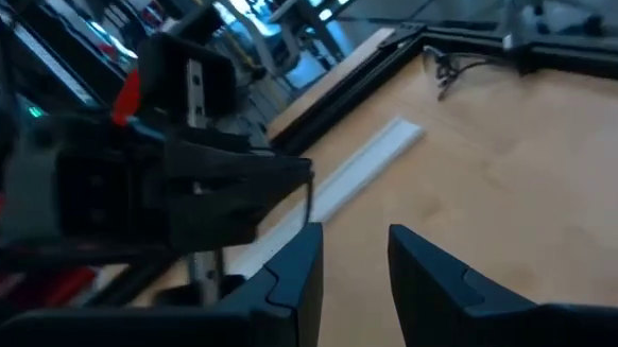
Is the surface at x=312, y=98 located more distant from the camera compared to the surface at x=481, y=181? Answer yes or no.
yes
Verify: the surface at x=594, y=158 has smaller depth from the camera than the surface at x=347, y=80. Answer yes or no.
yes
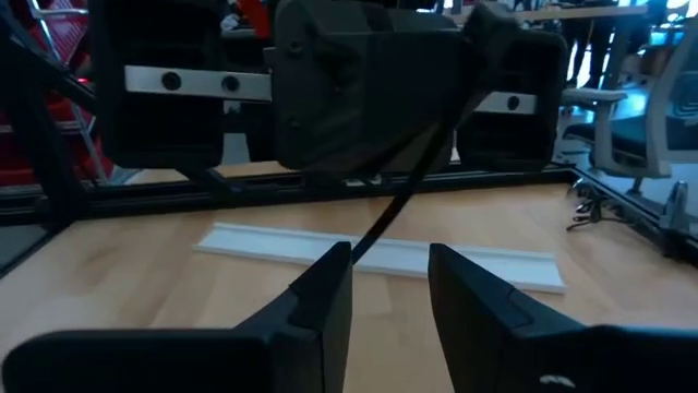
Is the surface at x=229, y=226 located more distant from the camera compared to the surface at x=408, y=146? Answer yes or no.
yes
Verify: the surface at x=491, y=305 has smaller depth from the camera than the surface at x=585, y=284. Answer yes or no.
yes
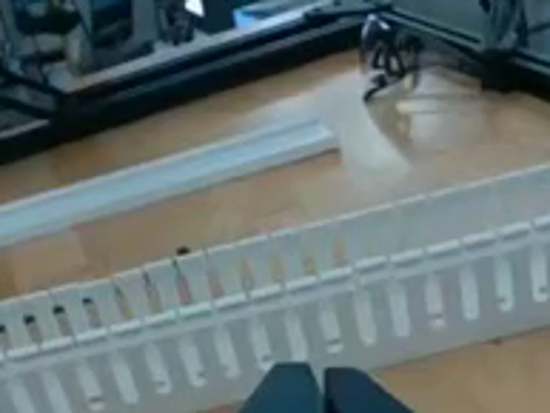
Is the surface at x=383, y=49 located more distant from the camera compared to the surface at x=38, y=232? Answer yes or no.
yes
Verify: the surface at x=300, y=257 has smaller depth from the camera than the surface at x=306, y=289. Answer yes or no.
no
